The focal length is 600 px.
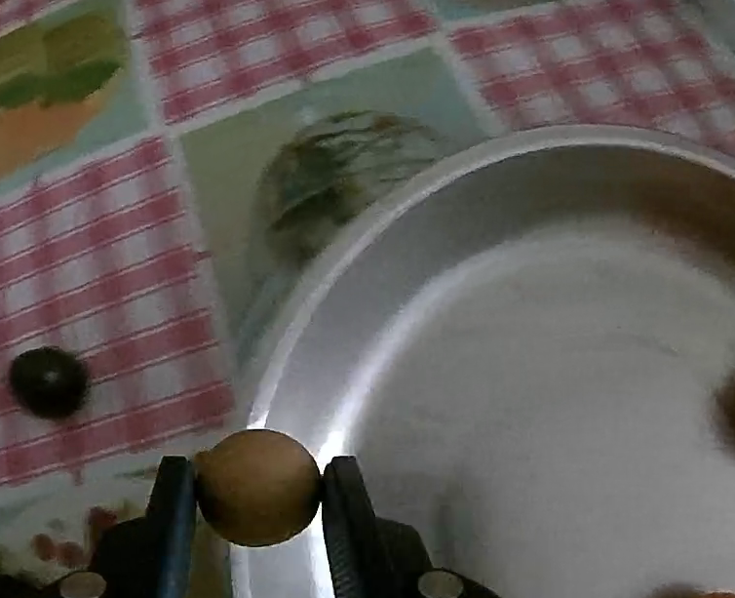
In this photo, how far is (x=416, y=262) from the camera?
0.603 feet

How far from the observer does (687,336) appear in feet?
0.61

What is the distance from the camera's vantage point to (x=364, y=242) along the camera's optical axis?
17.0cm

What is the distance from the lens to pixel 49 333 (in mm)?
202

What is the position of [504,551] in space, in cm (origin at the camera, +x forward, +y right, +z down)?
(16.9, 4.5, 7.6)

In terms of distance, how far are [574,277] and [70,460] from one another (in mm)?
185

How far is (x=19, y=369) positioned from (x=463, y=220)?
0.15 m

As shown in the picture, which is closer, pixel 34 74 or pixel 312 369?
pixel 312 369

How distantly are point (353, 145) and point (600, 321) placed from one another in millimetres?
108

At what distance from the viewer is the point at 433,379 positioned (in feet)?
0.61

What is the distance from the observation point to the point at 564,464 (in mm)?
177

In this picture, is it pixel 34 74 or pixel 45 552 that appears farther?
pixel 34 74

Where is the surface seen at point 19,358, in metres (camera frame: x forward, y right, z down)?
(0.175, -0.115, 0.020)

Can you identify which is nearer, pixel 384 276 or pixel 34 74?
pixel 384 276

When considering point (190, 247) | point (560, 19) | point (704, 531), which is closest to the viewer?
point (704, 531)

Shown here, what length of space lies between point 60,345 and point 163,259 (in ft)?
0.17

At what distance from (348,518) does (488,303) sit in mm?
110

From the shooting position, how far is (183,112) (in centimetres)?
23.0

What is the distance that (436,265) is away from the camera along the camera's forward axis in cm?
18.8

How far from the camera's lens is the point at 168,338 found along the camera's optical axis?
0.20m

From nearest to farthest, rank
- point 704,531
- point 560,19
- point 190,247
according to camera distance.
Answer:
point 704,531 < point 190,247 < point 560,19

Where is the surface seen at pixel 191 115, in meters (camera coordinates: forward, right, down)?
(0.229, -0.070, -0.076)
